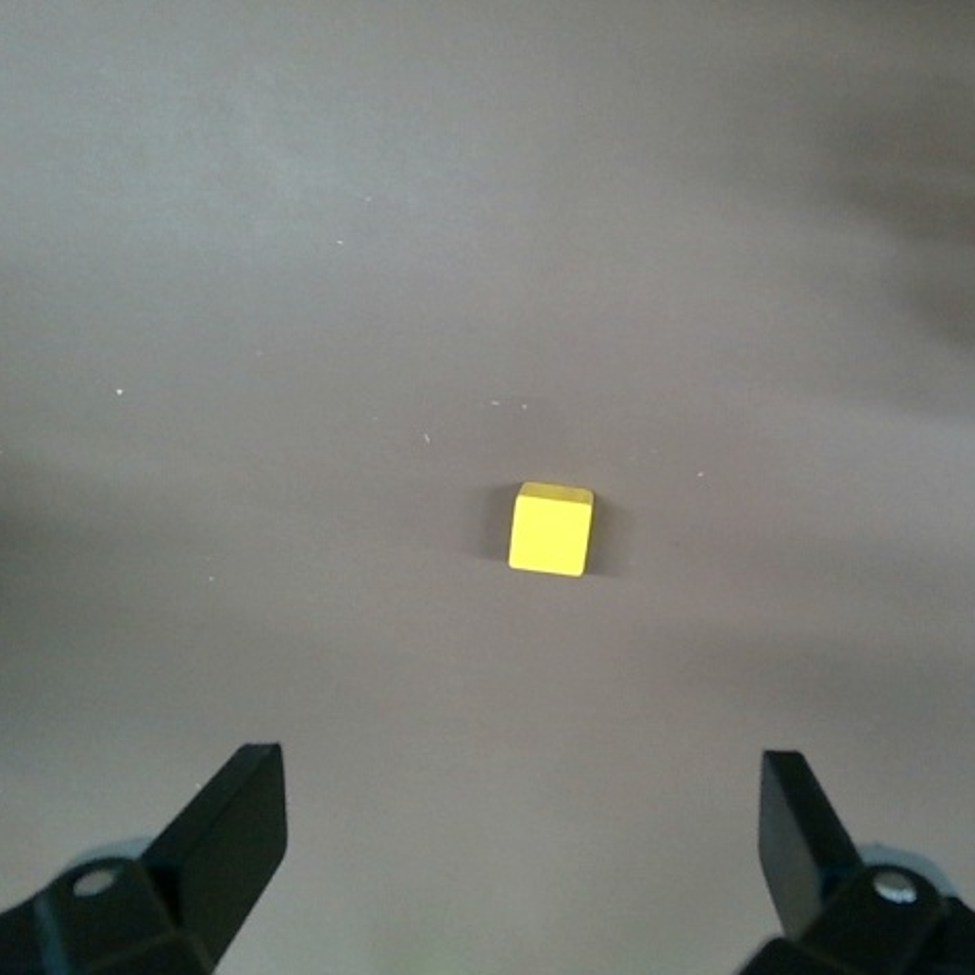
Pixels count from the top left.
Moving straight along its axis, the tool tip reaches the level of the block near (x=552, y=527) after 0.368 m.
